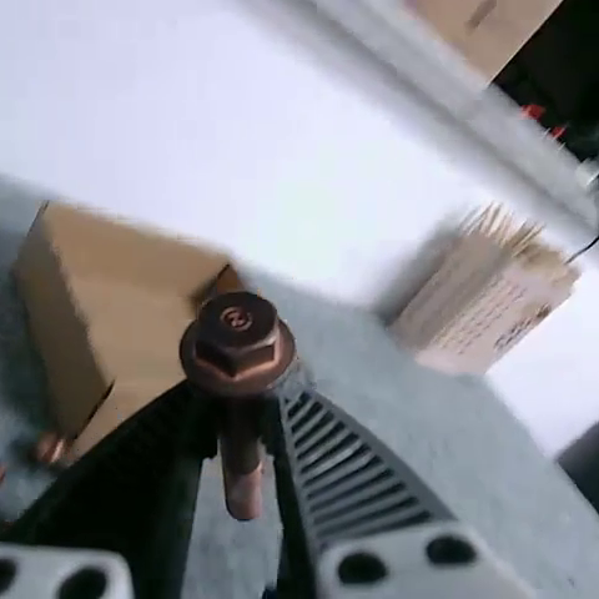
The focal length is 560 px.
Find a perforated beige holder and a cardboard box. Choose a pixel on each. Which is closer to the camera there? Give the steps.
Perforated beige holder: pixel (499, 281), depth ≈ 60.3 cm
Cardboard box: pixel (114, 290), depth ≈ 40.1 cm
Compare the depths: 40.1 < 60.3
Closer: cardboard box
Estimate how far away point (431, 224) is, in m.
0.632
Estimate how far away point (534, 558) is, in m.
0.453
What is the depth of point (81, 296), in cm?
37.3
